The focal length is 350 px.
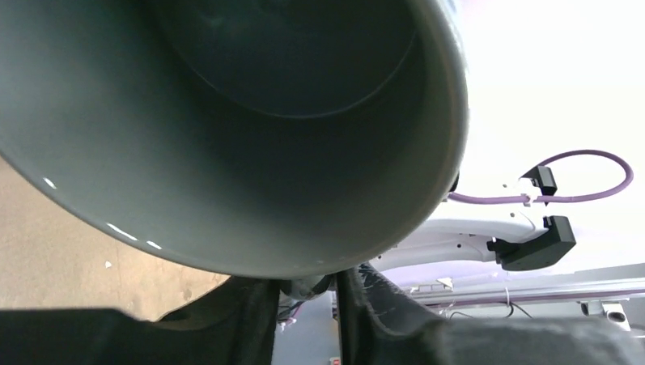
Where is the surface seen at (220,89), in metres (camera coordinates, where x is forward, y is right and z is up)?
(0.132, -0.038, 0.035)

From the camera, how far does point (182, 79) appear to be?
123 mm

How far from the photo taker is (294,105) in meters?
0.135

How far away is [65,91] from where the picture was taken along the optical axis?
9.0 cm

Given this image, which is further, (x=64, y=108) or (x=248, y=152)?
(x=248, y=152)

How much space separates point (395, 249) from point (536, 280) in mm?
537

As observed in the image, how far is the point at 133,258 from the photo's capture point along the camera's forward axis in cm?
31.6

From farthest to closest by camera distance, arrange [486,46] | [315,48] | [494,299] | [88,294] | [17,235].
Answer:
1. [494,299]
2. [486,46]
3. [88,294]
4. [17,235]
5. [315,48]

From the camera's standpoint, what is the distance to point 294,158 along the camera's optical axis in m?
0.125

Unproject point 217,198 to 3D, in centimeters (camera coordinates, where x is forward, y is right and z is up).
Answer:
(10.7, -3.2, -0.5)

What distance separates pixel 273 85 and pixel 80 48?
5.9 centimetres

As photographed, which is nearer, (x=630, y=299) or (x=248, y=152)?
(x=248, y=152)

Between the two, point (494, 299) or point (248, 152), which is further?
point (494, 299)

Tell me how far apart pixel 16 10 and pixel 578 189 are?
0.964m

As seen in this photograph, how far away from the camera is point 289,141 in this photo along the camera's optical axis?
0.130m

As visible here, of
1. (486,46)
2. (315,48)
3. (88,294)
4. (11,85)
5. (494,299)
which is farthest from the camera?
(494,299)

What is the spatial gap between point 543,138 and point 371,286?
32.32 inches

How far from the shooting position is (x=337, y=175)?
0.115m

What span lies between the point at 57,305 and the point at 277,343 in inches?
14.43

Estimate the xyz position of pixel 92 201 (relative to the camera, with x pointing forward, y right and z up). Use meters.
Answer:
(0.088, -0.057, -0.005)

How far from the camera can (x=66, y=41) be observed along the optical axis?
0.300 feet

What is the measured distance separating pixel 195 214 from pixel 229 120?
0.138 feet

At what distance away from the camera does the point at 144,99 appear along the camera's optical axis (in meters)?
0.110
